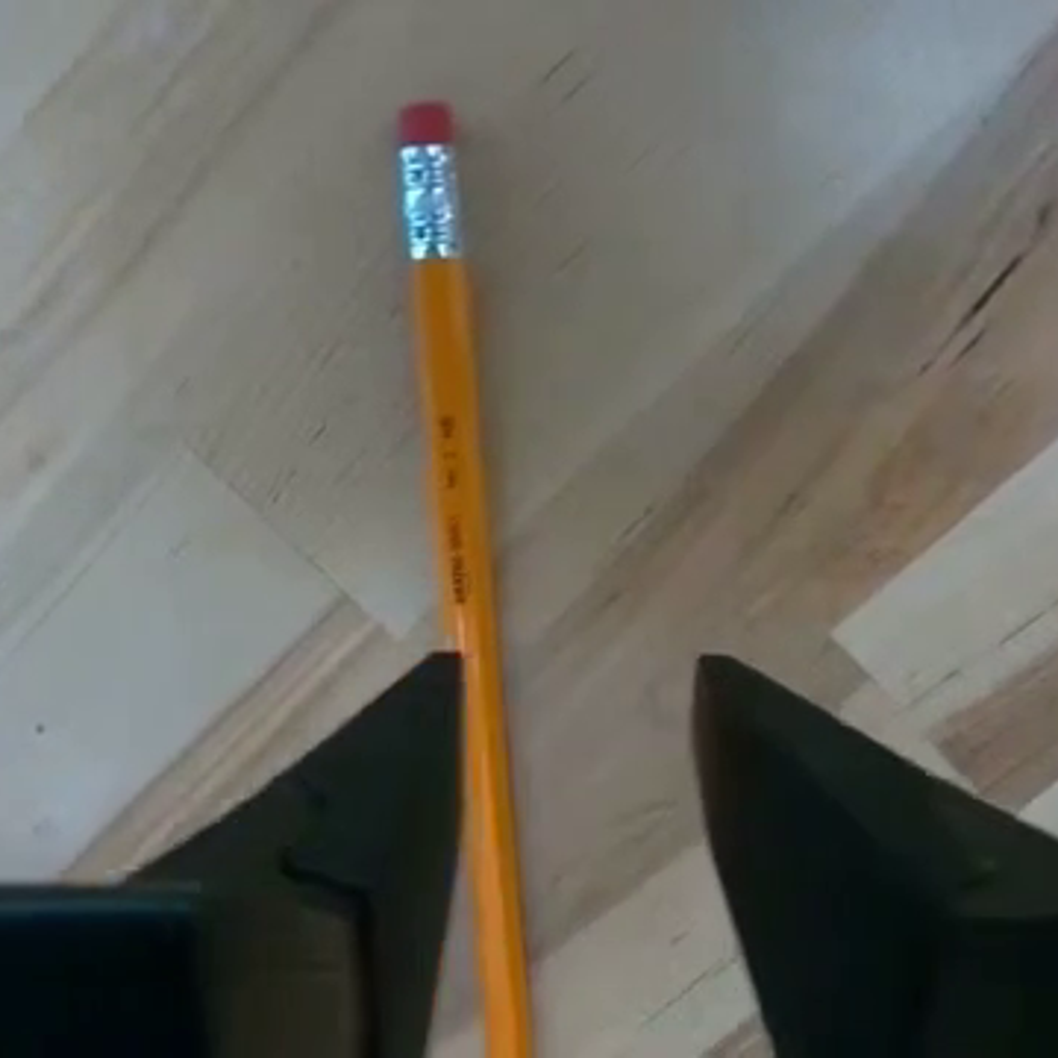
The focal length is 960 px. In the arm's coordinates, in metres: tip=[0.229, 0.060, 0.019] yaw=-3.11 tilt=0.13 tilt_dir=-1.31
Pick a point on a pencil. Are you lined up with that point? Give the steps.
Pencil: at (427, 157)
Spot straight below the gripper: (582, 603)
Gap right in the picture ≈ -0.021 m
Gap up in the picture ≈ 0.065 m
Picture right, in the arm's axes = (cos(yaw), sin(yaw)) = (cos(-3.11), sin(-3.11)) = (-1.000, -0.032)
Picture up, in the arm's axes = (-sin(yaw), cos(yaw)) = (0.032, -1.000)
Move = gap right × picture right + gap up × picture up = -0.021 × (-1.000, -0.032) + 0.065 × (0.032, -1.000) = (0.023, -0.064) m
Goal = tip + move = (0.229, 0.060) + (0.023, -0.064) = (0.252, -0.004) m
Distance to move = √(0.023² + (-0.064)²) = 0.068 m
Lined up (within 0.02 m)? 0.068 ≥ 0.02, so no
